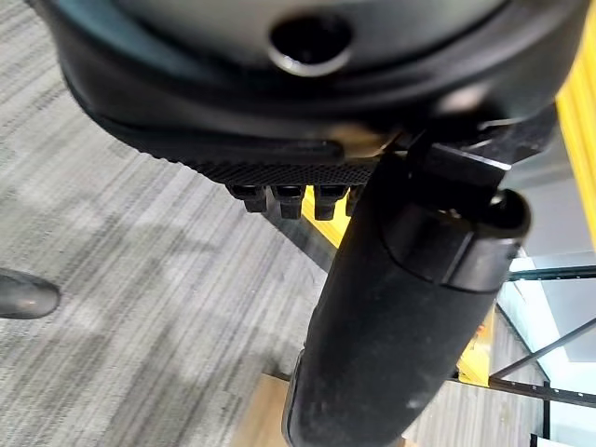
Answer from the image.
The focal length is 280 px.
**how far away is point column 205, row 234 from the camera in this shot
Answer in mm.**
613

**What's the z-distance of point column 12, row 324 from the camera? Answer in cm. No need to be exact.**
42

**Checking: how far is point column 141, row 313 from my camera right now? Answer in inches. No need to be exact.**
21

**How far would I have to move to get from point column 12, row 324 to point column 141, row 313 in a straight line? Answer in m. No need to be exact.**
0.17

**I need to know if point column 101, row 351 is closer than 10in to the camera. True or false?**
false

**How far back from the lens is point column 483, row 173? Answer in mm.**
60

